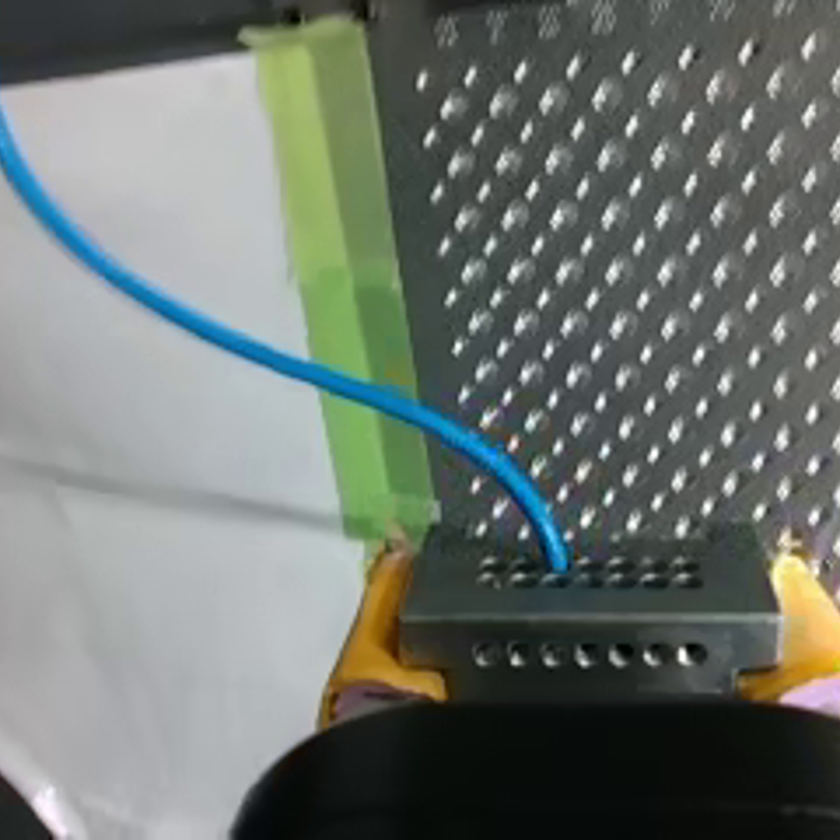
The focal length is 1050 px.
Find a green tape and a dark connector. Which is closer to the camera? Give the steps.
Green tape: pixel (344, 264), depth ~ 42.5 cm
Dark connector: pixel (589, 593), depth ~ 11.1 cm
Comparison: 11.1 < 42.5
Closer: dark connector
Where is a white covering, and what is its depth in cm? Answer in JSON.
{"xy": [54, 526], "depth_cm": 56.6}
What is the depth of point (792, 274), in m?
0.354
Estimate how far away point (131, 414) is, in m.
0.511
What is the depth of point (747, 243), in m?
0.355
